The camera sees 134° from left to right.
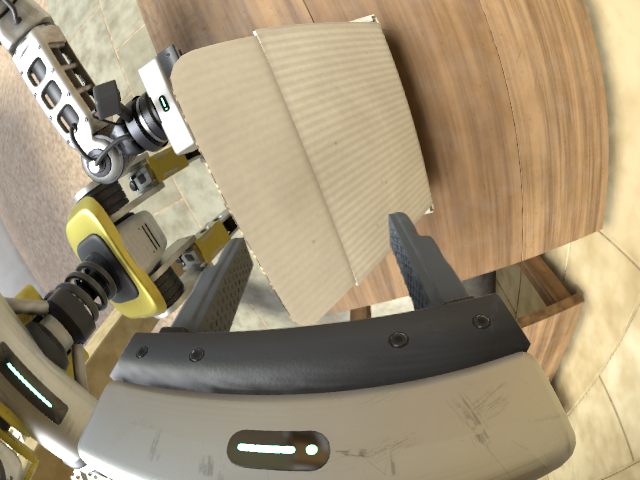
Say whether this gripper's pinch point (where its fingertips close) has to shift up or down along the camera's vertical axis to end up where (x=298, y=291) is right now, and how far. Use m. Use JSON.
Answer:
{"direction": "down", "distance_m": 0.042}

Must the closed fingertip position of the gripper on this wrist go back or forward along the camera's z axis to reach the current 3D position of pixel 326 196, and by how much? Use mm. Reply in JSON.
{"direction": "forward", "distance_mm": 76}

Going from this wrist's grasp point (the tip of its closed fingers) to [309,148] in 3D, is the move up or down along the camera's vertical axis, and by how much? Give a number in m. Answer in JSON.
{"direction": "up", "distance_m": 0.074}

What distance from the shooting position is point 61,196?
149.0 centimetres

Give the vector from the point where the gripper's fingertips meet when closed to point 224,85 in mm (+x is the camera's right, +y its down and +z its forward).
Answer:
(-63, -105, 4)

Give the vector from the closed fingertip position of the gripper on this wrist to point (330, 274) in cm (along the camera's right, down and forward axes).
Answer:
(1.1, 3.1, 9.1)

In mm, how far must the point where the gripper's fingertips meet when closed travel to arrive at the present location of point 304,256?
71

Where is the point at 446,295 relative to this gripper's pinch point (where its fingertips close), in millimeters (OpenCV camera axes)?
(43, 18, -72)

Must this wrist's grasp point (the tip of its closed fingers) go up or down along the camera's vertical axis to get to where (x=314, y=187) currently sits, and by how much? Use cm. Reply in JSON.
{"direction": "up", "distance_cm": 4.3}

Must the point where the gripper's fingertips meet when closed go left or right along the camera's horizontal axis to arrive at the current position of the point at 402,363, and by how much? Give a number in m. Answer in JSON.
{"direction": "right", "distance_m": 0.019}

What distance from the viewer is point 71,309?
26.8 cm

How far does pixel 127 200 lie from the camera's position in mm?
485

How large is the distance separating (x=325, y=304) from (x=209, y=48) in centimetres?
22.9

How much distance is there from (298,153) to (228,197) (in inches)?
2.62

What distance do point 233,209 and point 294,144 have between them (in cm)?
7.0

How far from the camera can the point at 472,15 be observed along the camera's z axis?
271mm

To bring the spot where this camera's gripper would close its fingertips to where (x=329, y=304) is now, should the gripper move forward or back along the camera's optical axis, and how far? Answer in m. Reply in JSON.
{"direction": "forward", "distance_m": 0.095}

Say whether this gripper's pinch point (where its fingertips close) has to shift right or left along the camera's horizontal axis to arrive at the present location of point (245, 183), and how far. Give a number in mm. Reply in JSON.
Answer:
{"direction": "left", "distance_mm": 49}

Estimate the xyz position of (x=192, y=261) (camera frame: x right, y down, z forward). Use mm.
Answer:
(-334, 56, 660)

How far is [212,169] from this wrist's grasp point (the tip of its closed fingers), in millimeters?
82
